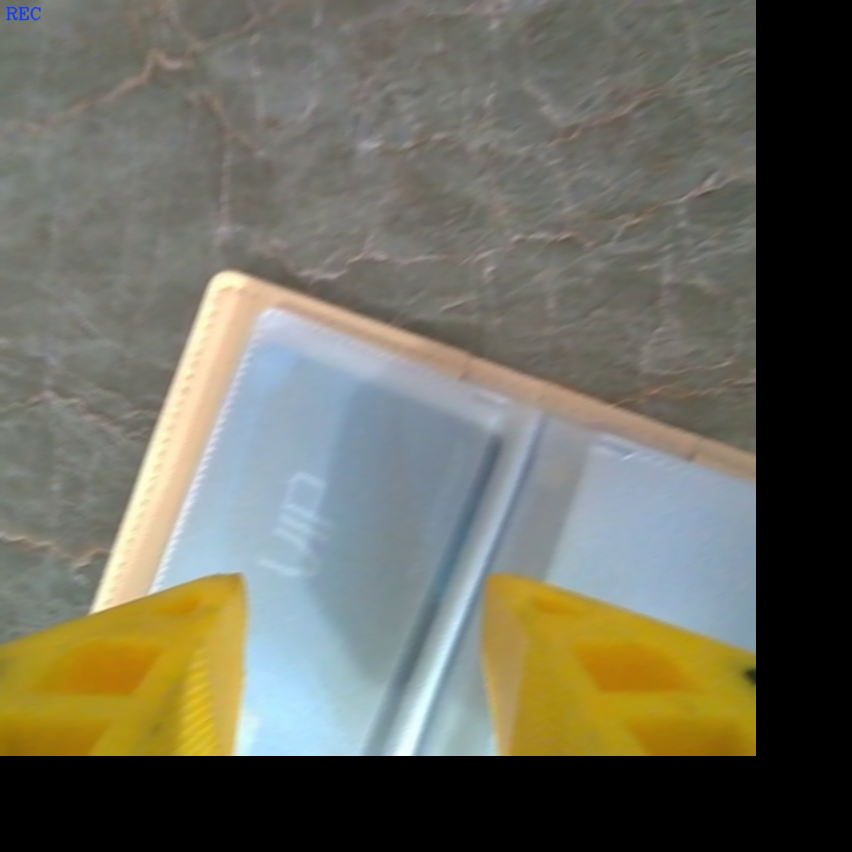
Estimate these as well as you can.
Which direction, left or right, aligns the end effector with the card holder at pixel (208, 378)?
Left.

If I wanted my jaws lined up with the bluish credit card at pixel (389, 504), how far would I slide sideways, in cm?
Right 0.5 centimeters.

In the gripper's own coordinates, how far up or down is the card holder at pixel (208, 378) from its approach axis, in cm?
Up 1.2 centimeters.

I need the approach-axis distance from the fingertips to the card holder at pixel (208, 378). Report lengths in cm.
5.2 centimeters.

